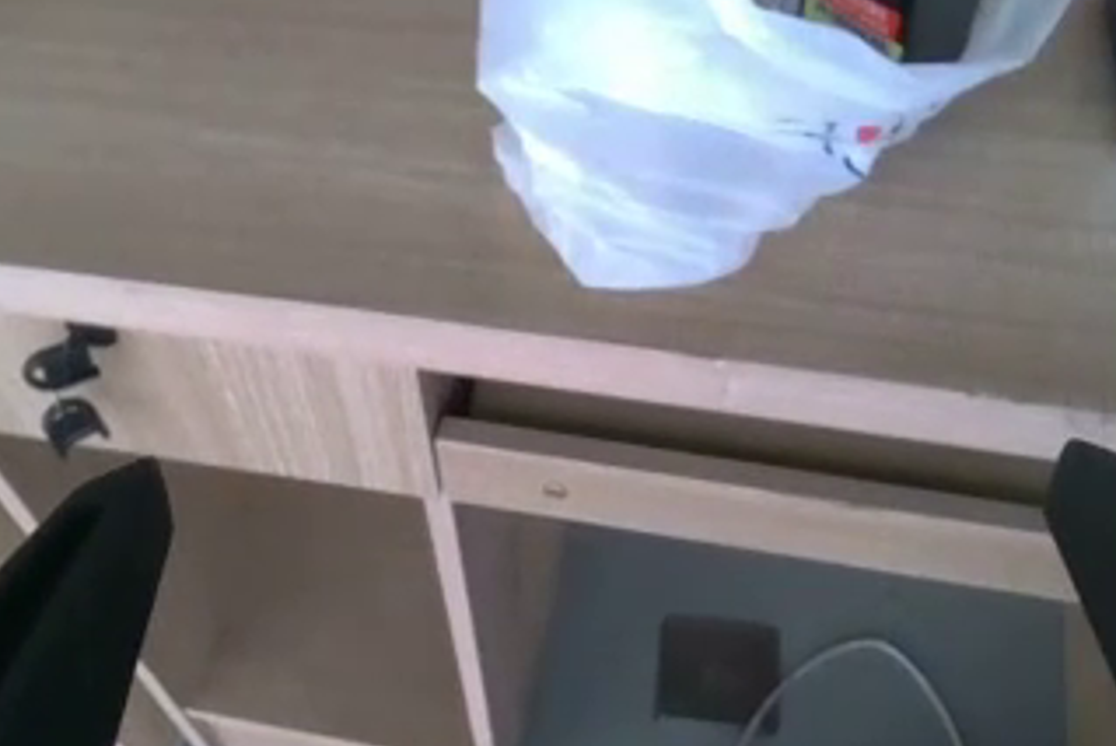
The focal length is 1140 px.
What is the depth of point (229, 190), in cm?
46.5
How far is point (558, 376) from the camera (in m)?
0.434
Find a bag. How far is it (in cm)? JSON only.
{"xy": [739, 64], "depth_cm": 34.2}
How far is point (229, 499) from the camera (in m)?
1.014
